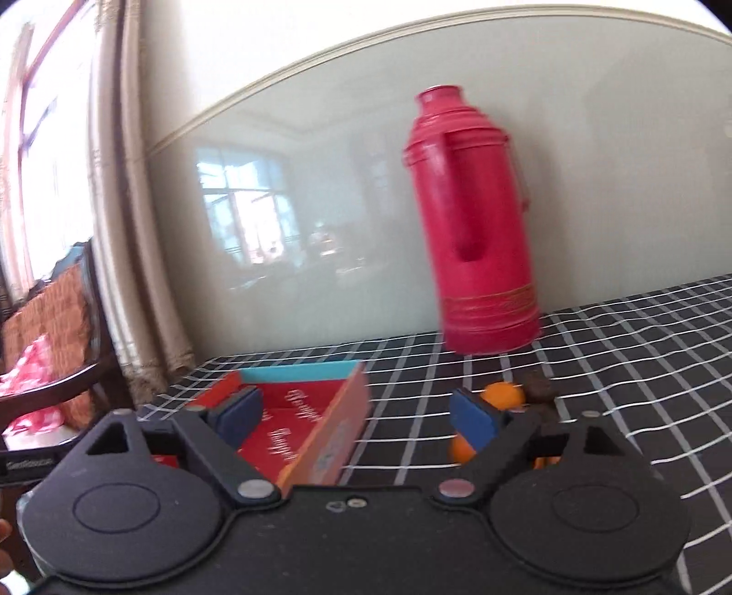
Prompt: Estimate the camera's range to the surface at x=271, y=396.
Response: 38.7 centimeters

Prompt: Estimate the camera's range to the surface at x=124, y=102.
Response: 54.7 centimeters

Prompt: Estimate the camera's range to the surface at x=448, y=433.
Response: 27.5 centimeters

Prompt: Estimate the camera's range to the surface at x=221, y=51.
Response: 55.0 centimeters

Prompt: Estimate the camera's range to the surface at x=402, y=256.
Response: 55.5 centimeters

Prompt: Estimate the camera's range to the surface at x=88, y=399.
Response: 64.4 centimeters

